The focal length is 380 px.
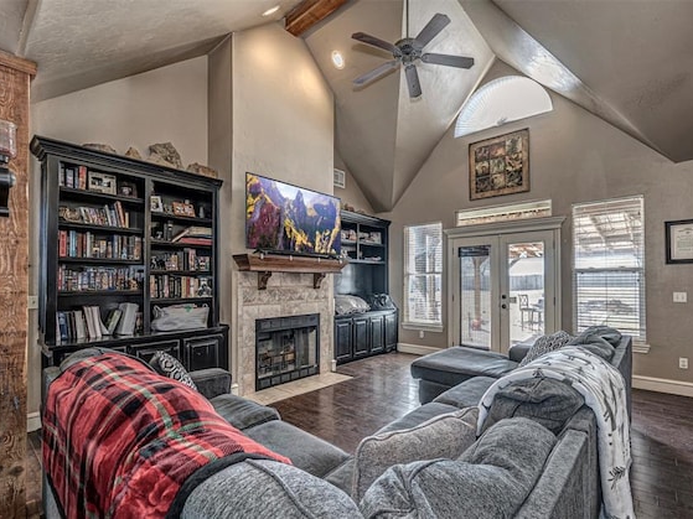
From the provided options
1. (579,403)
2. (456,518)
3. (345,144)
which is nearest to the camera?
(456,518)

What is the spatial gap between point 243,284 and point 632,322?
478 cm

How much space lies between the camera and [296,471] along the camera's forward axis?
32.4 inches

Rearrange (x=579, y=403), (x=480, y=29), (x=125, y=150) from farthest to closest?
(x=480, y=29), (x=125, y=150), (x=579, y=403)

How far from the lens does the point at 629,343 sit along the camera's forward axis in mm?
2979

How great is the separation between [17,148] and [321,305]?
3839mm

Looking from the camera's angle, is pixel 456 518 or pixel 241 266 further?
pixel 241 266

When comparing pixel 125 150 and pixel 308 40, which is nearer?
pixel 125 150

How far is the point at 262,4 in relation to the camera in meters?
3.95

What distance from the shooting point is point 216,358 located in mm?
4083

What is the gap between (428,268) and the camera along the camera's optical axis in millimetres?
6715

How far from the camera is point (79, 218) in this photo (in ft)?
11.0

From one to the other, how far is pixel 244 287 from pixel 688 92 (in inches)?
190

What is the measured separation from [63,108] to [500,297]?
577 centimetres

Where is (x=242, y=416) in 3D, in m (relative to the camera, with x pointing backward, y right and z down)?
(-2.18, -0.60, 0.90)

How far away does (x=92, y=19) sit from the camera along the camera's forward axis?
247cm

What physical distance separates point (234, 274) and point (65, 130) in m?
2.10

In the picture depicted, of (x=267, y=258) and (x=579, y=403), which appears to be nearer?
(x=579, y=403)

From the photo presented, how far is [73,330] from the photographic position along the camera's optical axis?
130 inches

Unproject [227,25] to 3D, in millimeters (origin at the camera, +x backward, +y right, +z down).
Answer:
(-4009, -1258, -2477)

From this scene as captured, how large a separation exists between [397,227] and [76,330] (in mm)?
5175

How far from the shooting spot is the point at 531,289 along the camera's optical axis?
5507 mm

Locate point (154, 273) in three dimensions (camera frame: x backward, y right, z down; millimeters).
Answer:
(-3812, -1934, 137)
